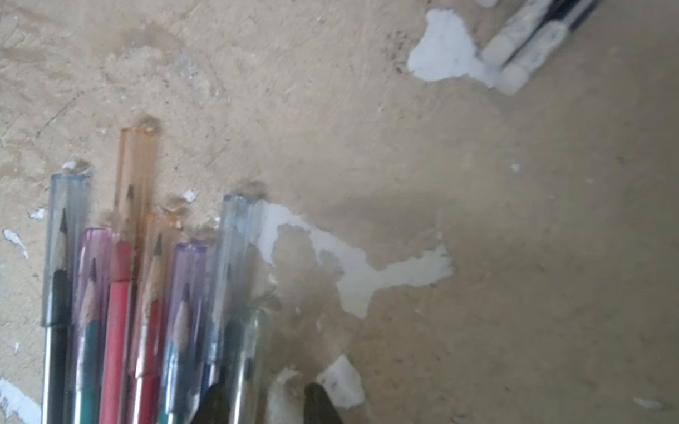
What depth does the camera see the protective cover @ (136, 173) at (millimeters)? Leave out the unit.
110
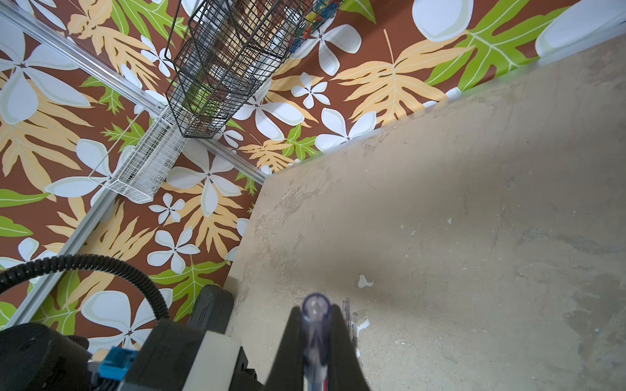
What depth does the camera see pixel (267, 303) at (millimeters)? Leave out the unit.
543
